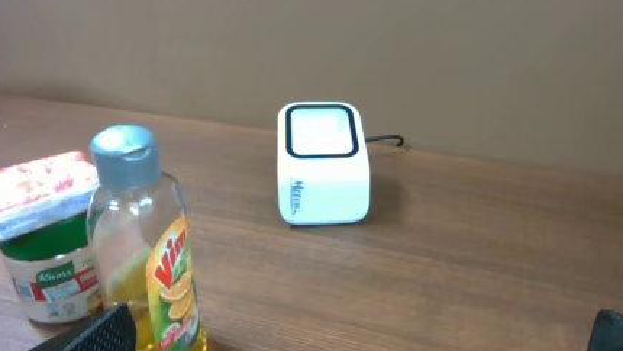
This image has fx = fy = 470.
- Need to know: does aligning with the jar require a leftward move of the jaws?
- yes
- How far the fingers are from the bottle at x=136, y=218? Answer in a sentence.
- That's about 18.9 cm.
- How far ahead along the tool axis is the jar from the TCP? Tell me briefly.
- Around 17.8 cm forward.
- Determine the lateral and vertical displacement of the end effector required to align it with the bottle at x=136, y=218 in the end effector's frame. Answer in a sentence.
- It's 11.8 cm left and 5.8 cm down.
